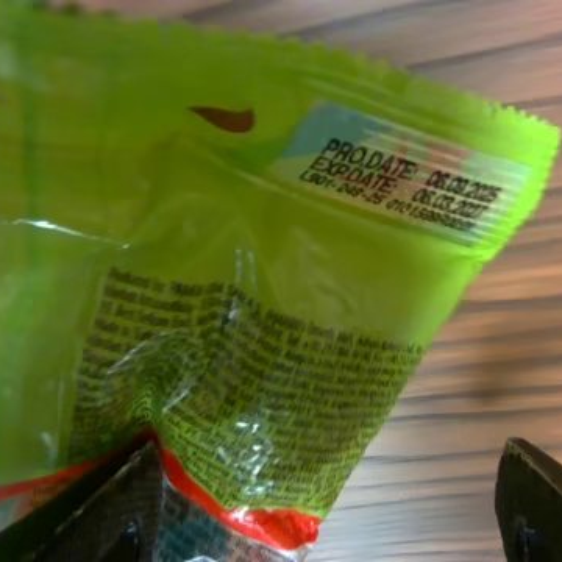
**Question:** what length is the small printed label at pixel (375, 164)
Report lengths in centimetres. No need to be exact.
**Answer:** It measures roughly 4 centimetres.

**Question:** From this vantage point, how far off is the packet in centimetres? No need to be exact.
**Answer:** Close to 8 centimetres.

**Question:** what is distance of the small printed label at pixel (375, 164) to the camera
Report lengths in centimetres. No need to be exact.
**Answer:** It's 8 centimetres away.

